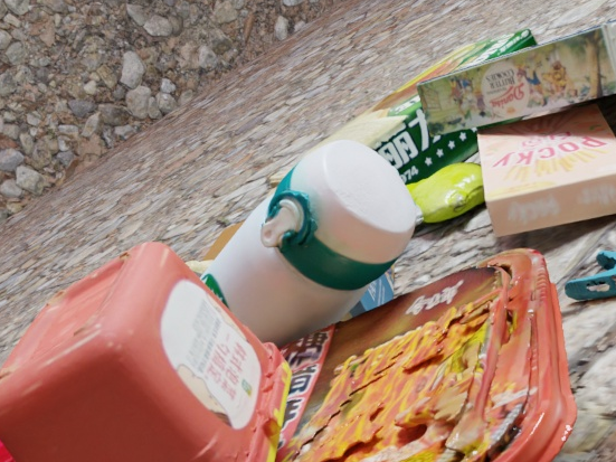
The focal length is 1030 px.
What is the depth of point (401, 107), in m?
0.850
